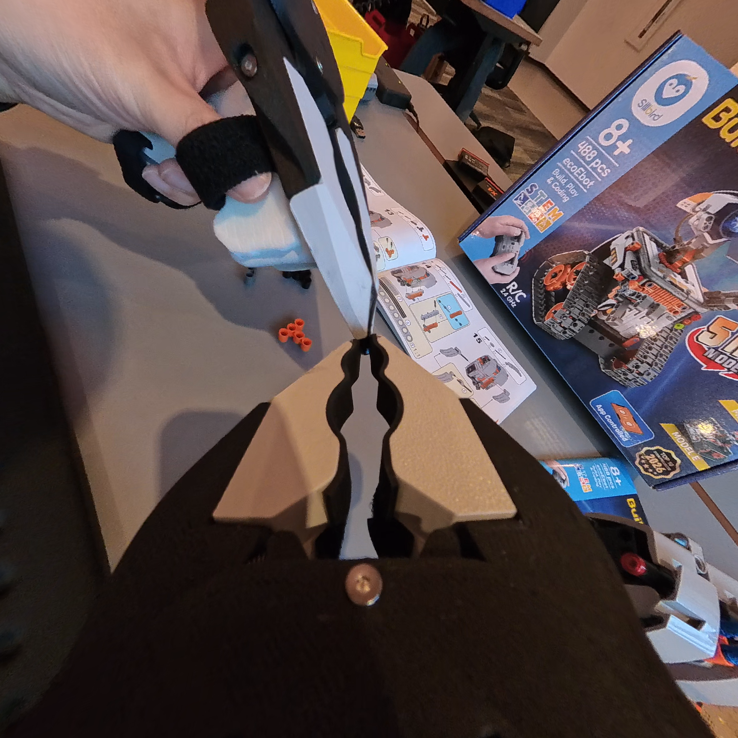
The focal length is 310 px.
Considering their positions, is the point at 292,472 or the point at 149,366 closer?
the point at 292,472

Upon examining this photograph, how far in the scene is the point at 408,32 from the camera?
7.696ft

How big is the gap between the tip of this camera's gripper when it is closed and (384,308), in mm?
136

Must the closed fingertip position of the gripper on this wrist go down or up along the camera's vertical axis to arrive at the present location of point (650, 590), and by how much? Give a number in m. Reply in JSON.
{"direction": "down", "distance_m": 0.102}

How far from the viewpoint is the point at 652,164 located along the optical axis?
0.866ft

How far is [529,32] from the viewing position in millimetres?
1778

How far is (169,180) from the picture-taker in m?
0.147

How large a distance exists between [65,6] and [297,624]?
0.608ft

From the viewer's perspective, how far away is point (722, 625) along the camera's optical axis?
0.123 metres

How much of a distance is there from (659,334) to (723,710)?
29.4 cm

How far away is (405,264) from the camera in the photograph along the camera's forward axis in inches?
13.18

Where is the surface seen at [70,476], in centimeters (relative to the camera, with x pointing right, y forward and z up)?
(-13.9, 14.5, -5.0)

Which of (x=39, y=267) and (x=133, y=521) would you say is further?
(x=39, y=267)

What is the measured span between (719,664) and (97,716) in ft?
0.685

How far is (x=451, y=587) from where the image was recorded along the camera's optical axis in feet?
0.163

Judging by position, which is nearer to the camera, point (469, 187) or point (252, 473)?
point (252, 473)

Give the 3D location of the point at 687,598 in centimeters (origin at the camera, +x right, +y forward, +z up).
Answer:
(12.1, 11.8, -8.8)

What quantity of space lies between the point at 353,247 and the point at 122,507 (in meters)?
0.171

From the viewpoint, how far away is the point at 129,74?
10.9 cm

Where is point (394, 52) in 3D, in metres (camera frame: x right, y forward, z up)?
(0.189, 2.256, 2.309)

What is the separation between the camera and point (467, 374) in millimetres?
296

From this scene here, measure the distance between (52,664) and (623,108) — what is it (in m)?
0.501

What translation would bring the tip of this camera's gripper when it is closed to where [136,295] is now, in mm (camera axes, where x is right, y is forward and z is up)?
(-155, 55, 36)

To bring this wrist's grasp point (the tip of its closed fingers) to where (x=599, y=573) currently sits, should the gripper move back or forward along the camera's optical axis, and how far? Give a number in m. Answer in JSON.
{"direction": "back", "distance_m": 0.098}

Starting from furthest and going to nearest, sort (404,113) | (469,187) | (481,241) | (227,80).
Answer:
(404,113)
(469,187)
(481,241)
(227,80)

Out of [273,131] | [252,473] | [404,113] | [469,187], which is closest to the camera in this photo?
[252,473]

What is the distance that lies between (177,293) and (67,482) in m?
0.132
